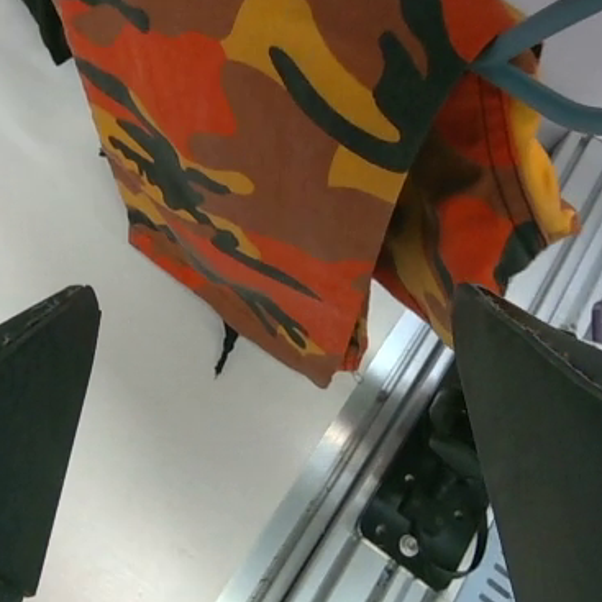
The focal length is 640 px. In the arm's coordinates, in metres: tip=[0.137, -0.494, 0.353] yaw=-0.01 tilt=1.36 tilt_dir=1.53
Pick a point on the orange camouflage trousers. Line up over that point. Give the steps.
Orange camouflage trousers: at (309, 145)
Going straight down, the gripper lands at: (218, 472)
Error right in the picture: about 0.018 m
Error up in the picture: about 0.073 m
Picture right, in the arm's axes = (cos(yaw), sin(yaw)) = (cos(-0.01), sin(-0.01)) = (1.000, -0.010)
Picture up, in the arm's axes = (-sin(yaw), cos(yaw)) = (0.010, 1.000)
Move = error right * picture right + error up * picture up = 0.018 * (1.000, -0.010) + 0.073 * (0.010, 1.000) = (0.019, 0.073) m
Target = tip + move = (0.137, -0.494) + (0.019, 0.073) = (0.156, -0.421) m
Distance to move = sqrt(0.019^2 + 0.073^2) = 0.075 m
Lined up before the move (within 0.02 m)? 0.075 >= 0.02, so no
